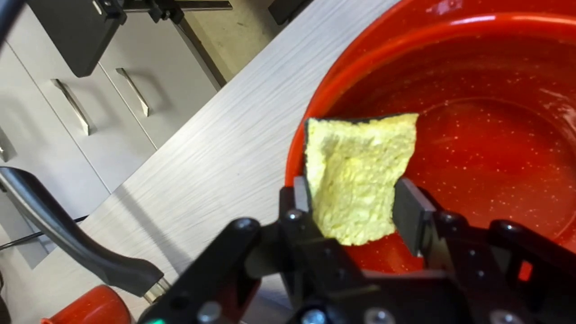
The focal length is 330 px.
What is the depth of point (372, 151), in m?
0.15
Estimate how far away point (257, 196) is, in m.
0.26
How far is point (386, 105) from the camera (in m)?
0.18
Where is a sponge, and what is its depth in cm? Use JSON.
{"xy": [362, 155], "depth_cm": 15.5}
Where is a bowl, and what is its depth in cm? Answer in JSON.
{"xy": [481, 148], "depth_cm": 17.3}
